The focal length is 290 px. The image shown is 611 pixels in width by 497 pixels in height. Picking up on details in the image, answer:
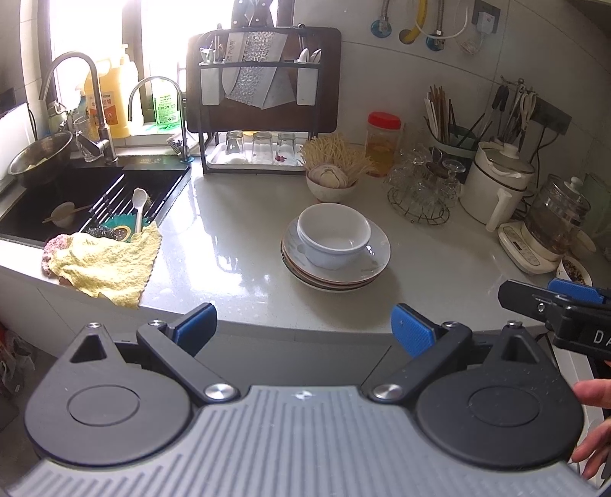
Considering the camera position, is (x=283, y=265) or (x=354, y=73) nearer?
(x=283, y=265)

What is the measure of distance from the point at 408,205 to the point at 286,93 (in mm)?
384

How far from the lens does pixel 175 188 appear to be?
66.4 cm

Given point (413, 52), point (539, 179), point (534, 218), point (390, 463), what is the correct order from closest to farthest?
point (390, 463)
point (534, 218)
point (413, 52)
point (539, 179)

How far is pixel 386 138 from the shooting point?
71.3 centimetres

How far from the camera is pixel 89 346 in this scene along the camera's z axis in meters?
0.073

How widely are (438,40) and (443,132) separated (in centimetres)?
26.6

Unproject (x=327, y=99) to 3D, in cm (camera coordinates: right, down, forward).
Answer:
(5.6, -36.3, 67.5)

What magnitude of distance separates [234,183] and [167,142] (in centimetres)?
32.0

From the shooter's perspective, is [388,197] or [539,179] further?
[539,179]

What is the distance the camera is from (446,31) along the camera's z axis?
553mm

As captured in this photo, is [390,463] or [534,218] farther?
[534,218]

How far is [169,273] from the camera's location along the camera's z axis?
459 mm

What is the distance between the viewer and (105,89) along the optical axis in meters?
0.659

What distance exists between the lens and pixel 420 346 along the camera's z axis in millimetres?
107

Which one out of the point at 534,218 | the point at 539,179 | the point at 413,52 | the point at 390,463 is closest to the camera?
the point at 390,463

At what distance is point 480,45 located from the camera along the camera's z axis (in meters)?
0.556

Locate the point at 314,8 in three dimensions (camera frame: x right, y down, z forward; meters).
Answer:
(0.024, -0.599, 0.560)

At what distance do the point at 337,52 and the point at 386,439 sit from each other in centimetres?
77.8

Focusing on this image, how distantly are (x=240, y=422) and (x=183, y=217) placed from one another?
58.8 centimetres

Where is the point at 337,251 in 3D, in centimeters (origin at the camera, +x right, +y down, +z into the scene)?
(4.7, 1.6, 42.1)

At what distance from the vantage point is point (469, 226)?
2.120 feet

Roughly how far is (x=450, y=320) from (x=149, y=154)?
3.046 feet
